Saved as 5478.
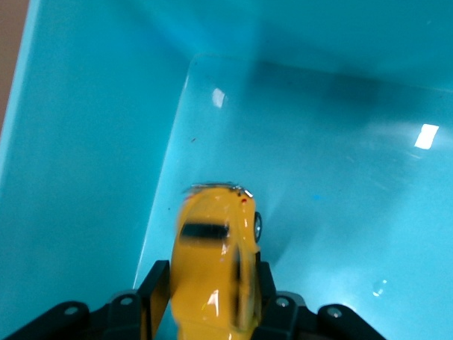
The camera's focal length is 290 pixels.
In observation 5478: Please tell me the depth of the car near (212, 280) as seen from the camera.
13.1 centimetres

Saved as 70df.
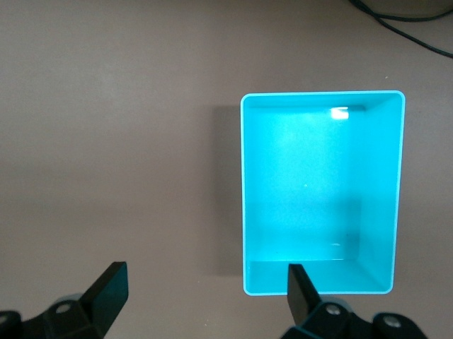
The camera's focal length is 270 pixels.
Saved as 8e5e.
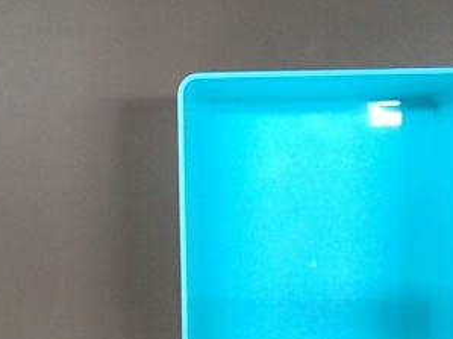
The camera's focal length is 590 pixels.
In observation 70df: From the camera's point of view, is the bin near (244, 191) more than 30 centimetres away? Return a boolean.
true

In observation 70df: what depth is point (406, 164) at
50.9 centimetres

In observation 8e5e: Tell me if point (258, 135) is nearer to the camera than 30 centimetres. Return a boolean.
false

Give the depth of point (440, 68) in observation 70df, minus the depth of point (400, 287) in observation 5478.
33.2 centimetres

